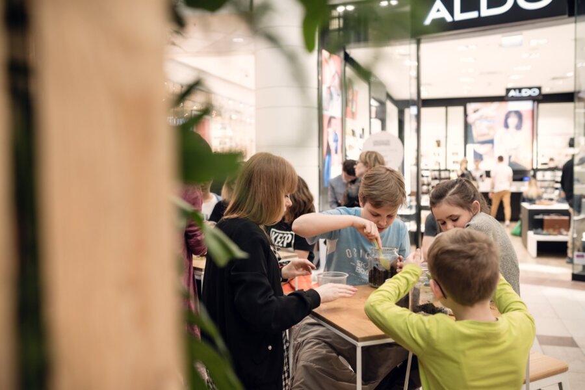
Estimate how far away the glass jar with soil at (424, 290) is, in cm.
204.5
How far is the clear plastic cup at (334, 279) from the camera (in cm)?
220.9
